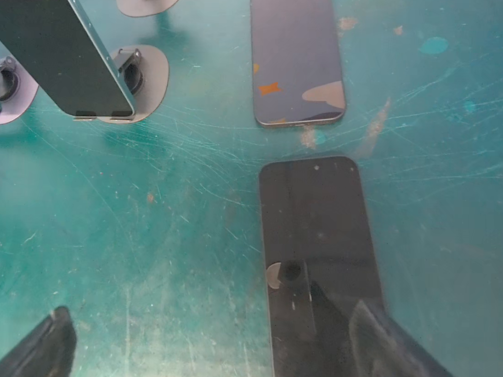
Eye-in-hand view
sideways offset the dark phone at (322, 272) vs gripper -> With respect to the gripper tips, the lateral displacement of the dark phone at (322, 272) is 7.6 cm to the right.
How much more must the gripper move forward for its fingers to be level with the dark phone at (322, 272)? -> In the pointing direction, the distance still to close between the jaws and the dark phone at (322, 272) is 8.2 cm.
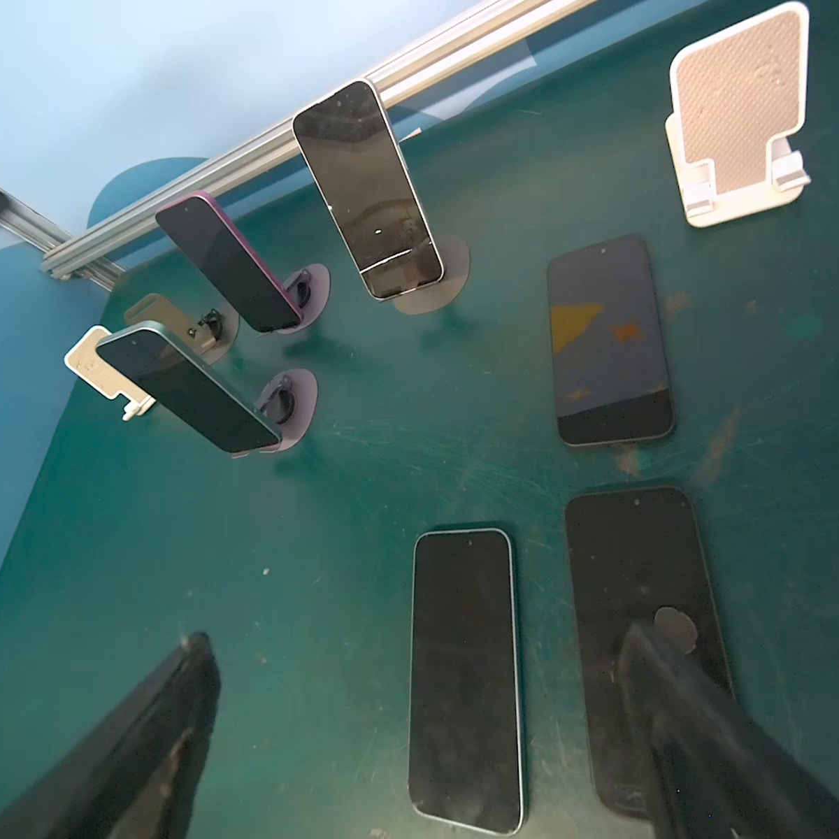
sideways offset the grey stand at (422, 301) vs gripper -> With respect to the gripper tips, the lateral displacement of the grey stand at (422, 301) is 1.6 cm to the right.
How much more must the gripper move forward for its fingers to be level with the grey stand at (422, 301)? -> In the pointing direction, the distance still to close between the jaws and the grey stand at (422, 301) is 36.1 cm.
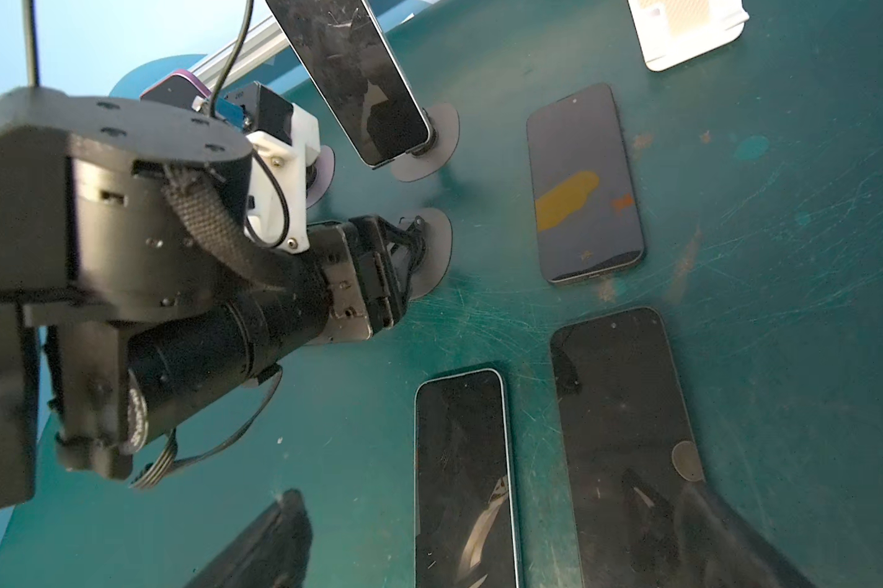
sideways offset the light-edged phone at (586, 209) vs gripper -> With respect to the gripper tips, the lateral displacement of the light-edged phone at (586, 209) is 7.5 cm to the right.
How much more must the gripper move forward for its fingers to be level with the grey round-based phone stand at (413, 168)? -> In the pointing direction, the distance still to close between the jaws and the grey round-based phone stand at (413, 168) is 34.5 cm.
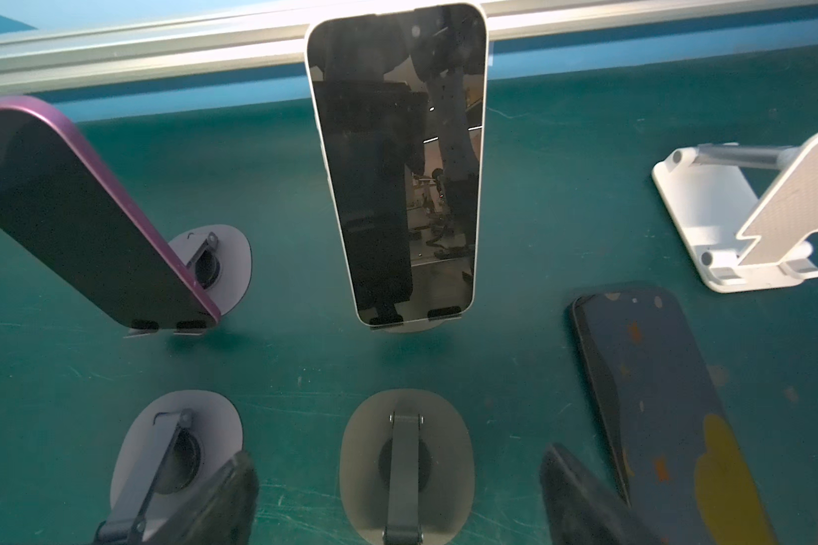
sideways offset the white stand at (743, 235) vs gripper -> With respect to the gripper tips, the lateral displacement of the white stand at (743, 235) is 22.5 cm to the right.
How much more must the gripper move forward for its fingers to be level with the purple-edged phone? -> In the pointing direction, the distance still to close between the jaws and the purple-edged phone is 7.9 cm.
